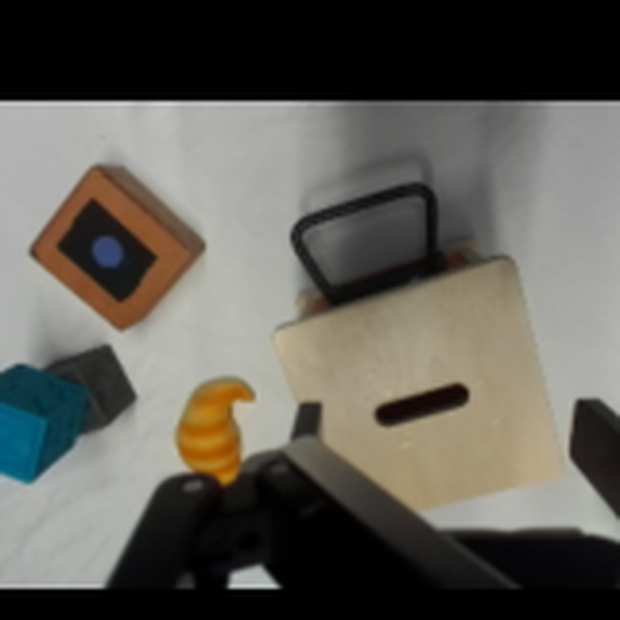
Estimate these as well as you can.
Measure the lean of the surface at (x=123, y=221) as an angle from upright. 89 degrees.
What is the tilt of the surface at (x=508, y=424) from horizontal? 1 degree.
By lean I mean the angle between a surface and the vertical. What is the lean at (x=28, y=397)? 8 degrees.
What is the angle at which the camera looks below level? 75 degrees.
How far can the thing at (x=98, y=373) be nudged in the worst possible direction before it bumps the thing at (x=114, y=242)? 4.0 centimeters.
